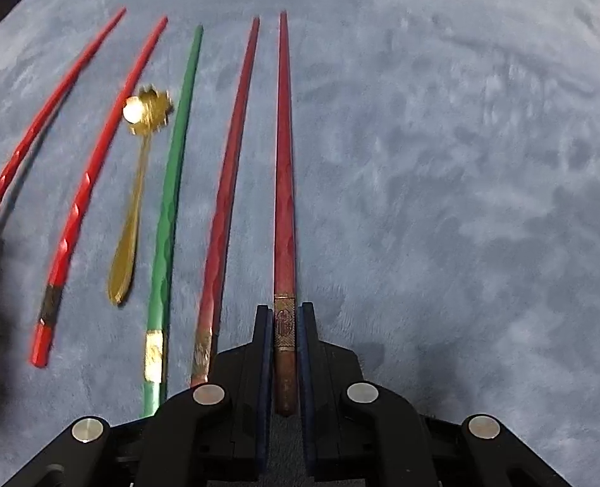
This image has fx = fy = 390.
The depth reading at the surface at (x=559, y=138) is 175 millimetres.
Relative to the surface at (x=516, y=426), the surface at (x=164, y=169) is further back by 62 millimetres.
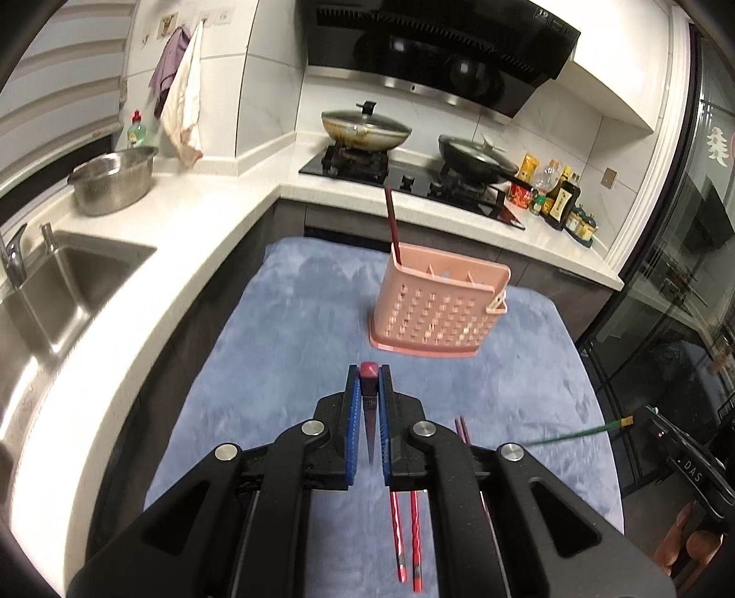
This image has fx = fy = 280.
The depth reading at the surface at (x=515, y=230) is 828 millimetres.
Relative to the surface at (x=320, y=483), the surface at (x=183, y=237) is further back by 372 millimetres.
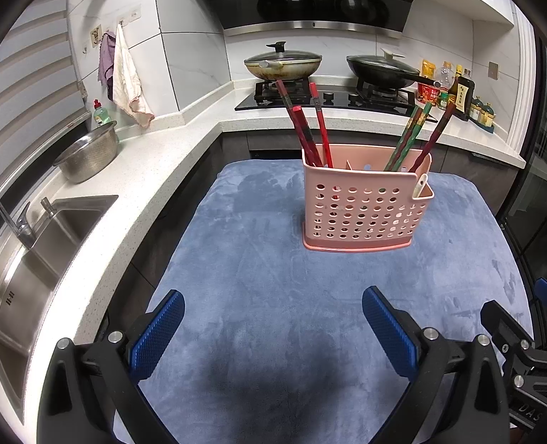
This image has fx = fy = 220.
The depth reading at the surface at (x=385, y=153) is 263 millimetres.
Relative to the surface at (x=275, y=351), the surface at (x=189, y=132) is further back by 370 millimetres.
